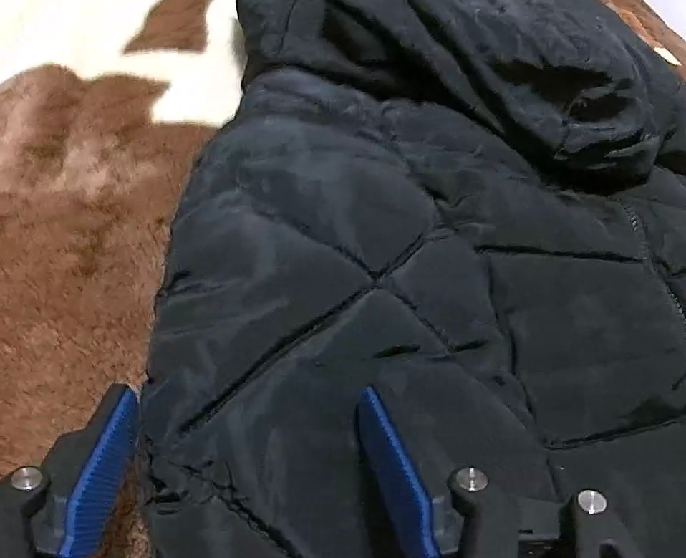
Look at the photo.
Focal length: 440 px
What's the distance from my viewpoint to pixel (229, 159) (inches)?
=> Pixel (229, 159) sits about 6.0 in away.
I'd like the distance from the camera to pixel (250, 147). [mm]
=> Pixel (250, 147) sits about 159 mm away.
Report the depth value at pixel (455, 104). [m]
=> The depth is 0.256 m.
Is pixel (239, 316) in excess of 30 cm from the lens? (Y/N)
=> N.
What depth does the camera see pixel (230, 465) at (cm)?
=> Looks like 9.3 cm.
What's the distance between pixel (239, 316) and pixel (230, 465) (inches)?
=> Around 1.6 in.
